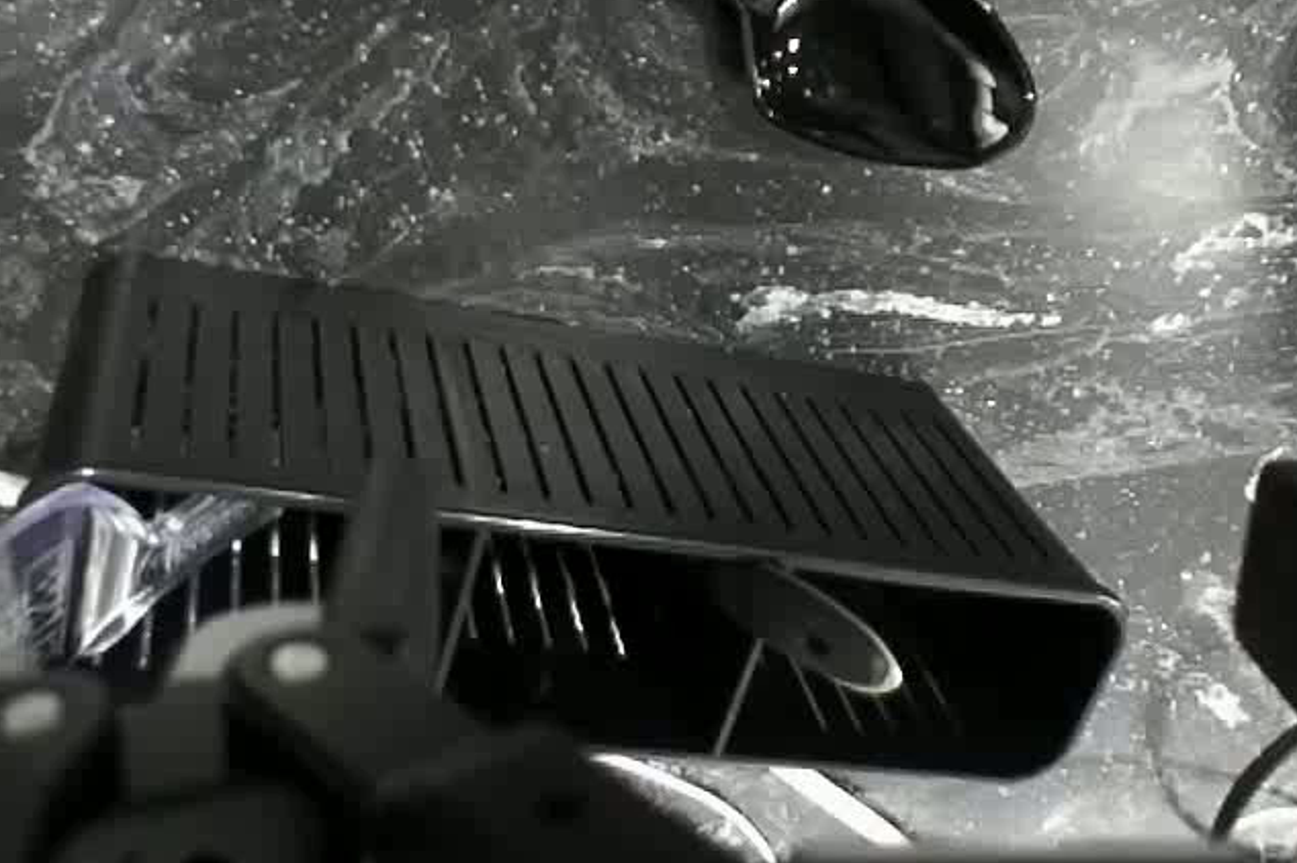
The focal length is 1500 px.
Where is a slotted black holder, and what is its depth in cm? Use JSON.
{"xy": [645, 463], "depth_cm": 35.5}
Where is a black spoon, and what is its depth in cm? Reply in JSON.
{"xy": [890, 70], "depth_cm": 37.7}
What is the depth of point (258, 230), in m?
0.391
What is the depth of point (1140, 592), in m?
0.508
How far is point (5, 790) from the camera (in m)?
0.099
